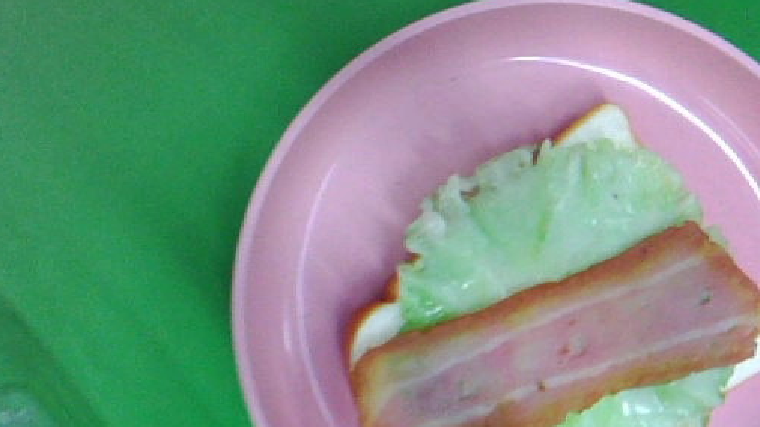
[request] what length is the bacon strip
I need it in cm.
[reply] 13.2 cm
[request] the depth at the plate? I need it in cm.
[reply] 24.6 cm
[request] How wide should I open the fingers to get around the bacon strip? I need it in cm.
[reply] 4.2 cm
